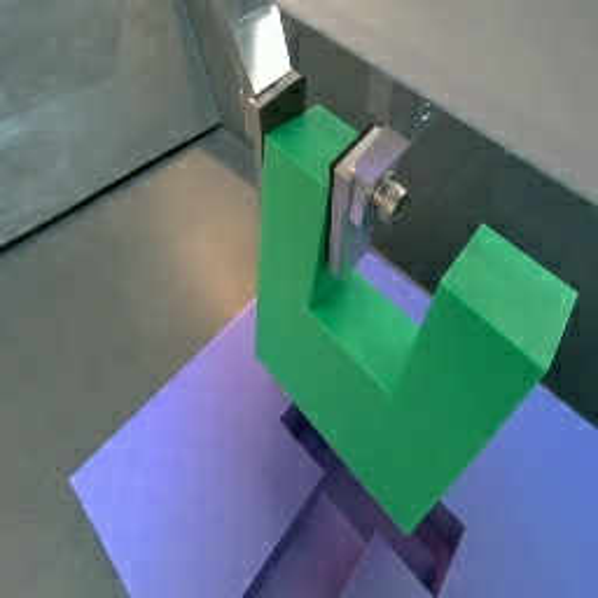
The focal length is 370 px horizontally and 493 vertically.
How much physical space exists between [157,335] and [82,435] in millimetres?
78

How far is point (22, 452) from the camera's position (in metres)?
0.25

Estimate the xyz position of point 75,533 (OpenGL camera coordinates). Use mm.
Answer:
(-136, -111, -227)

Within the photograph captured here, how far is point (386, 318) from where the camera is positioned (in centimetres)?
15.3

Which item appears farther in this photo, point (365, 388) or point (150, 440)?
point (150, 440)

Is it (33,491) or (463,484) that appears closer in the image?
(463,484)

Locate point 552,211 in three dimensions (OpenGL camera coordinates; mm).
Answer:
(190, 48, -263)

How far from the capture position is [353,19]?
0.260 ft

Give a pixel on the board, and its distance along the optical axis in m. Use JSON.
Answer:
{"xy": [188, 480], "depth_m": 0.195}

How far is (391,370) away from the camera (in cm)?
13.9

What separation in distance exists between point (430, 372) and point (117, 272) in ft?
1.01

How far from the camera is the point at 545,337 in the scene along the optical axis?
95 mm

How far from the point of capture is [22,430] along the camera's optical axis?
25.8 centimetres

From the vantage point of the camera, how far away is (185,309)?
1.057 ft

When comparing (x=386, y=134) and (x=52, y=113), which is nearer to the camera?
(x=386, y=134)

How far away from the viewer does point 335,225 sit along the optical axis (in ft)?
0.41

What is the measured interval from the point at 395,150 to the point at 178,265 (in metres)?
0.28

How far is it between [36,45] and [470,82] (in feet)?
1.48
